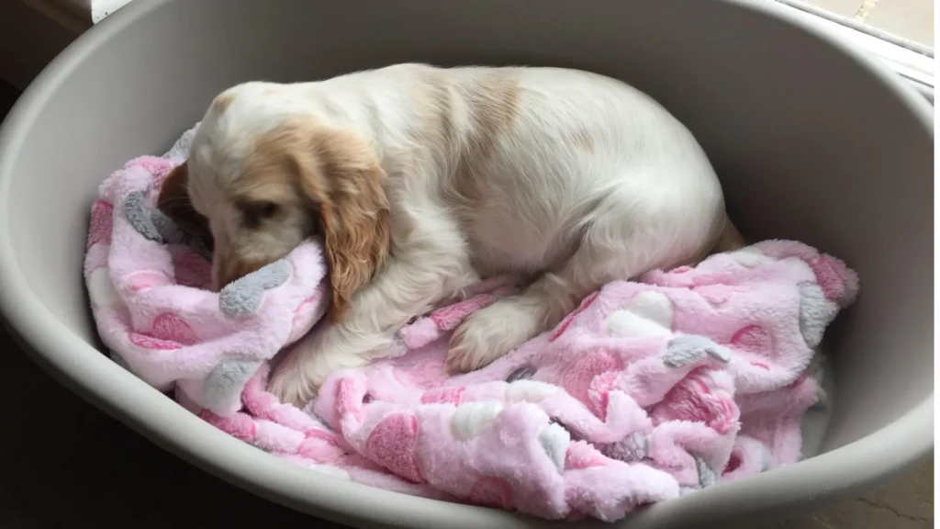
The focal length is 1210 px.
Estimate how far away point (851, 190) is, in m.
0.823
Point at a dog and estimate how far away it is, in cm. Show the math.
Location: (444, 200)
Edges: (162, 205), (717, 191)
Apparent span = √((717 - 162)² + (205 - 191)²) = 555 px
Real span ≈ 36.3 cm
Distance from the camera = focal length · real span / apparent span = 1210 · 36.3 / 555 = 79.1 cm
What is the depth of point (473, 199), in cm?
80.8
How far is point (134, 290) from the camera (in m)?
0.760
